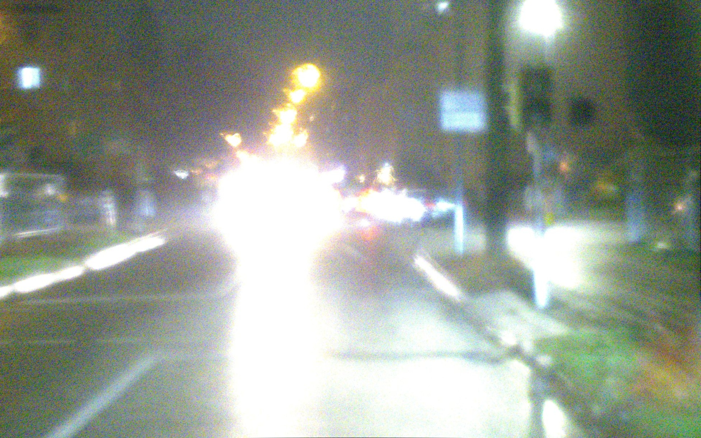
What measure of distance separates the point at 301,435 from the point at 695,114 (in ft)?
10.5

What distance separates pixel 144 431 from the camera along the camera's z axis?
307 inches

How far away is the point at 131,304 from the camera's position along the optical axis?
16856 mm

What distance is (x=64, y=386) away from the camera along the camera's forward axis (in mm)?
9607

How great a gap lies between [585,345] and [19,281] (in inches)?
476

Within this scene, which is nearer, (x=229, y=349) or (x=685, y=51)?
(x=685, y=51)

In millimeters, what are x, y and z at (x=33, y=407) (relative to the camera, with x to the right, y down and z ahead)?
(-2179, 1330, 8666)

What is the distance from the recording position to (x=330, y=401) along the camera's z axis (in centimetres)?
904

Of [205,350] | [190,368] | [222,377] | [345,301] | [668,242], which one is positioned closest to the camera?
[222,377]

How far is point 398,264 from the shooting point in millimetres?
25249

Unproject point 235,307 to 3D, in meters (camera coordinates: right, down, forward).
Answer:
(-1.47, 1.20, 16.33)

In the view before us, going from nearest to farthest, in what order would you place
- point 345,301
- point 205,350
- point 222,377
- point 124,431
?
point 124,431
point 222,377
point 205,350
point 345,301

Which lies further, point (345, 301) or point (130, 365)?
point (345, 301)

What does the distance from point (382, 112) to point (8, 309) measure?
370 inches

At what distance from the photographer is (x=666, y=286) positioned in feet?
26.5

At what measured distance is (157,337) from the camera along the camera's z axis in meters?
12.7

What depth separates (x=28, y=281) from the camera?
20723 millimetres

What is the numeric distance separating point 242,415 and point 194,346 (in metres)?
3.60

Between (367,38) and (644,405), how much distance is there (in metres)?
17.7

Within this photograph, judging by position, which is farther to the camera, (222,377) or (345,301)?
(345,301)

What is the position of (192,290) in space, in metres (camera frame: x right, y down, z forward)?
(-2.31, 1.12, 18.53)

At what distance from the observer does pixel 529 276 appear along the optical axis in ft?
59.2

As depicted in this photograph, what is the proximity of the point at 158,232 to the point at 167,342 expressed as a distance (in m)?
25.3
